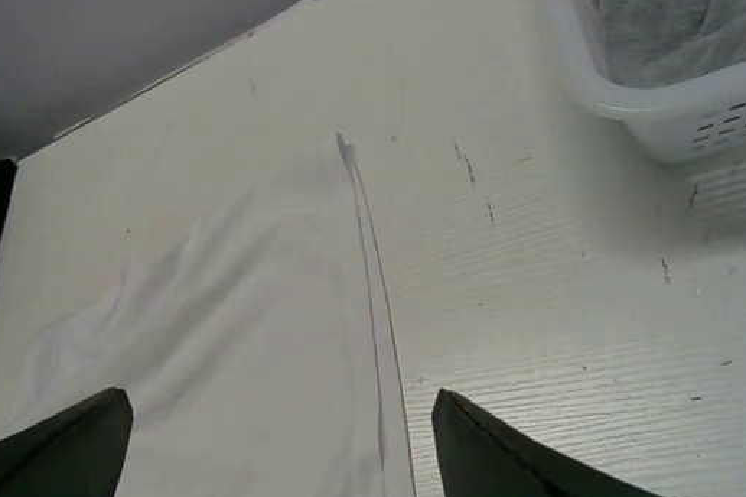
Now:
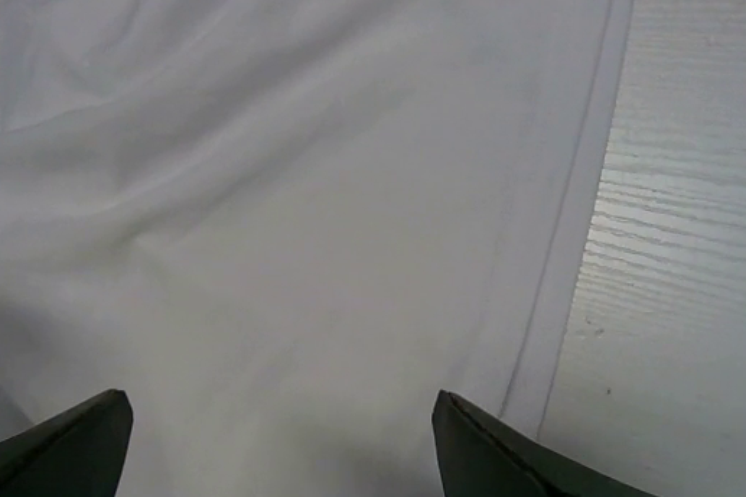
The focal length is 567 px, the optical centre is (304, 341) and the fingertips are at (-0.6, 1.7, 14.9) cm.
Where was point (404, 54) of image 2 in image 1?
[269, 278]
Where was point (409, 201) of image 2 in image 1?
[291, 355]
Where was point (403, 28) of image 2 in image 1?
[265, 265]
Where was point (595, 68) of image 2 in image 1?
[363, 253]
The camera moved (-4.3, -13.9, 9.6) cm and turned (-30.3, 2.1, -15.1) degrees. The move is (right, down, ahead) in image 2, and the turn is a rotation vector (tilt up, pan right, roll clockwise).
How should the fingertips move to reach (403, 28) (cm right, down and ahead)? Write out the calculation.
Match in image 1: (265, 265)
Lens distortion: small
Corrected for the turn = (265, 265) rotated by (30.3, -2.1, 15.1) degrees = (305, -112)
Parallax in y = -112 − 28 = -140 px
Pixels from centre = -112 − 341 = -453 px
Depth = (focal length × move down − pixels from centre × move ahead) / parallax = (567 × (-13.9) − (-453) × 9.6) / (-140) = (-7881.3 − (-4348.8)) / (-140) = -3532.5 / (-140) = 25.2 cm
Right of the camera = (x − centre x) × depth / focal length = (403 − 304) × 25.2 / 567 = 4.4 cm
Down from the camera = (y − centre y) × depth / focal length = (28 − 341) × 25.2 / 567 = -13.9 cm
From the fingertips = (right, down, depth) − fingertips = (4.4, -13.9, 25.2) − (-0.6, 1.7, 14.9) = (5.0, -15.6, 10.3) cm
Between the fingers? no
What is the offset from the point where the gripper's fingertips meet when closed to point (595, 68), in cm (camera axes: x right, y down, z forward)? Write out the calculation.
Match in image 1: (363, 253)
Lens distortion: small
Corrected for the turn = (363, 253) rotated by (30.3, -2.1, 15.1) degrees = (427, -91)
Parallax in x = 427 − 595 = -168 px
Pixels from centre = 427 − 304 = 123 px
Depth = (focal length × move right − pixels from centre × move ahead) / parallax = (567 × (-4.3) − 123 × 9.6) / (-168) = (-2438.1 − 1180.8) / (-168) = -3618.9 / (-168) = 21.5 cm
Right of the camera ≈ 11.2 cm
Down from the camera ≈ -10.5 cm
From the fingertips = (right, down, depth) − fingertips = (11.2, -10.5, 21.5) − (-0.6, 1.7, 14.9) = (11.8, -12.2, 6.6) cm
Between the fingers? no
